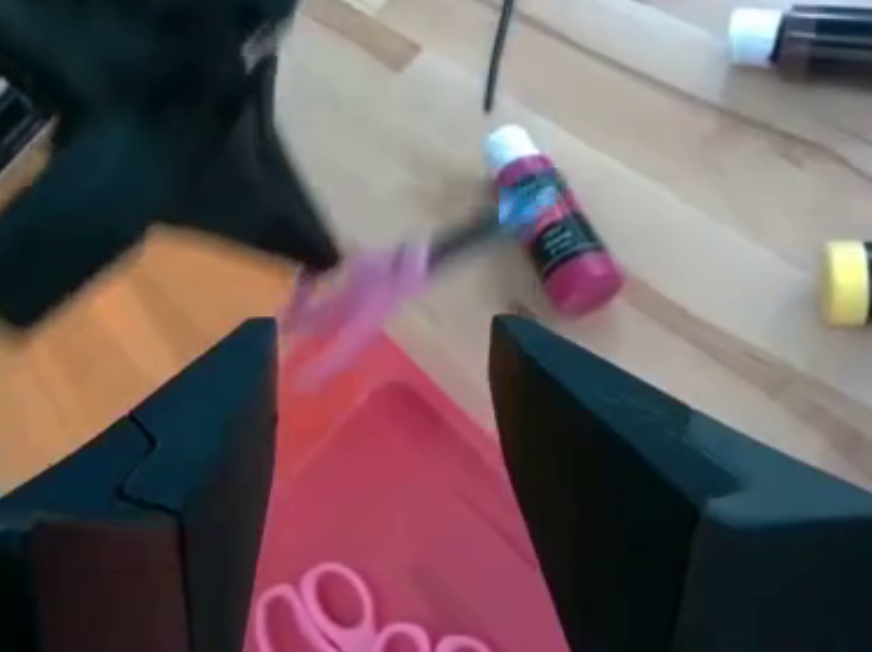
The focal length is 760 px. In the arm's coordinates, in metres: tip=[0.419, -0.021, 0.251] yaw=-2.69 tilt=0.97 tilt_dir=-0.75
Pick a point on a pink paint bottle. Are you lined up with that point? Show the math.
Pink paint bottle: at (577, 266)
Spot straight below the gripper: (649, 555)
Offset right in the image ≈ -0.003 m
Offset up in the image ≈ 0.117 m
Image right, in the arm's axes = (cos(yaw), sin(yaw)) = (cos(-2.69), sin(-2.69)) = (-0.900, -0.436)
Image up, in the arm's axes = (-sin(yaw), cos(yaw)) = (0.436, -0.900)
Move = offset right · image right + offset up · image up = -0.003 · (-0.900, -0.436) + 0.117 · (0.436, -0.900) = (0.054, -0.104) m
Goal = tip + move = (0.419, -0.021) + (0.054, -0.104) = (0.473, -0.125) m
Length of the move = √(0.054² + (-0.104)²) = 0.117 m
Lined up (within 0.02 m)? 0.117 ≥ 0.02, so no
